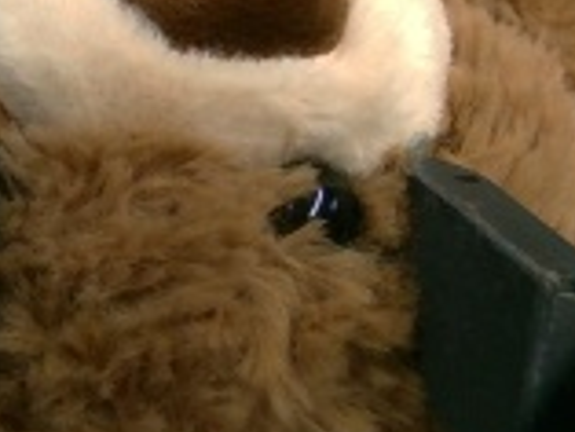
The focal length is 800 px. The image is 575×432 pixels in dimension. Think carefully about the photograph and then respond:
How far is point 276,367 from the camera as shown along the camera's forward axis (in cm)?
9.1

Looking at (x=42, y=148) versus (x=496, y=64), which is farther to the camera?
(x=496, y=64)

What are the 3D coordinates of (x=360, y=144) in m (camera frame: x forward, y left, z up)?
(0.100, -0.008, 0.009)

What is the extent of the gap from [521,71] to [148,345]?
69mm

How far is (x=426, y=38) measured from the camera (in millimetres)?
107

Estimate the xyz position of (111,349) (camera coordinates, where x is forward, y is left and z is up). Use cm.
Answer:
(8.8, 2.0, -1.5)

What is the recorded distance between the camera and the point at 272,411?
0.298 ft

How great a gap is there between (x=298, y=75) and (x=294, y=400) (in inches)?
1.50

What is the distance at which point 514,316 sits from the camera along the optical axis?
0.082 metres

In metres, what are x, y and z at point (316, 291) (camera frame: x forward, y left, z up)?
(0.095, -0.003, -0.009)

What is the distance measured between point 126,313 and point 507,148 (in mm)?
55

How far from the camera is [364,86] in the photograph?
3.92 inches

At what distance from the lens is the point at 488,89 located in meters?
0.117

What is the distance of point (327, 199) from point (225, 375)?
25mm

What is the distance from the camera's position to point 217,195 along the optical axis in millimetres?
94

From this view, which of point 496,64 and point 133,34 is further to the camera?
point 496,64

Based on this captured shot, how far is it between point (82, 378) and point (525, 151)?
0.064 metres

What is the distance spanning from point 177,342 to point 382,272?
0.026 meters

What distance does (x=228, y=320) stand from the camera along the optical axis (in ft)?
0.295

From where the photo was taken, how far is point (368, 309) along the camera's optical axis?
96 mm
